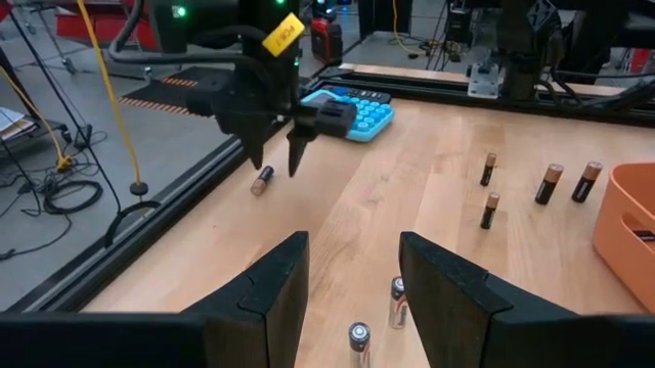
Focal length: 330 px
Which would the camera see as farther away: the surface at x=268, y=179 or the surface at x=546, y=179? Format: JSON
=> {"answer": "surface at x=268, y=179"}
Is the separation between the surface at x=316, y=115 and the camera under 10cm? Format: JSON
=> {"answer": false}
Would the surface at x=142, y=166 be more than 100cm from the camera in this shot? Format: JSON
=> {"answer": true}
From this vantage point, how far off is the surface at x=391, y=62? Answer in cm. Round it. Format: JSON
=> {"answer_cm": 350}
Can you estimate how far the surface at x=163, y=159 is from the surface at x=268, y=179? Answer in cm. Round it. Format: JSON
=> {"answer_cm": 196}
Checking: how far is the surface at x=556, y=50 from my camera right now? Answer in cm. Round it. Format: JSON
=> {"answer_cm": 51}
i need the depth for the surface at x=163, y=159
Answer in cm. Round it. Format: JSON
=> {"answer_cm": 212}
